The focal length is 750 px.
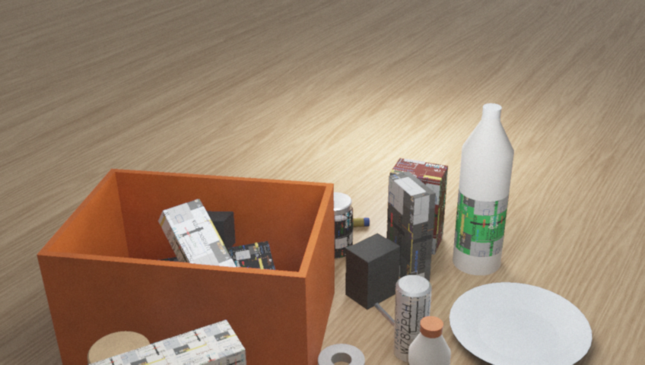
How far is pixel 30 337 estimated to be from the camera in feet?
4.034

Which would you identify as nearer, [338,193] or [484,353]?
[484,353]

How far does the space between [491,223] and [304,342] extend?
1.447 feet

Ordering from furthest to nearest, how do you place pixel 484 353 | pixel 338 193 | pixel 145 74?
1. pixel 145 74
2. pixel 338 193
3. pixel 484 353

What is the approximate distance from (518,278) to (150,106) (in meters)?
1.159

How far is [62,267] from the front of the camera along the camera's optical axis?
1.051m

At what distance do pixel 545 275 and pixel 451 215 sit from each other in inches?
9.95

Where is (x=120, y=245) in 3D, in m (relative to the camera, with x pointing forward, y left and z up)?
(1.305, 0.350, -0.110)

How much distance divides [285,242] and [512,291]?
398 millimetres

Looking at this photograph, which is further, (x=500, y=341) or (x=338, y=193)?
(x=338, y=193)

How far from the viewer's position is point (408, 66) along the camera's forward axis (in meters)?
2.319

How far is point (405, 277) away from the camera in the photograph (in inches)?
44.62

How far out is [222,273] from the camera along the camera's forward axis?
101.1 cm

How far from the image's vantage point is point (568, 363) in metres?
1.126

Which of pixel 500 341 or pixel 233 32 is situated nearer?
pixel 500 341

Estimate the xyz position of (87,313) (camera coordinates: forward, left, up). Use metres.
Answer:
(1.086, 0.338, -0.189)

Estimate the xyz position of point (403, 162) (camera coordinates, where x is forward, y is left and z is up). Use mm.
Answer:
(1410, -152, 38)

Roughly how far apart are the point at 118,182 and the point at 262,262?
291mm

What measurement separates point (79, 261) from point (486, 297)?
0.667m

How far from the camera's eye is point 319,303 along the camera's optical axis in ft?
3.729

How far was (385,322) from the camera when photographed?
4.100 ft

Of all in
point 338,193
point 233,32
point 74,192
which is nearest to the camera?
point 338,193

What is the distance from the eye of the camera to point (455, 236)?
4.482 ft
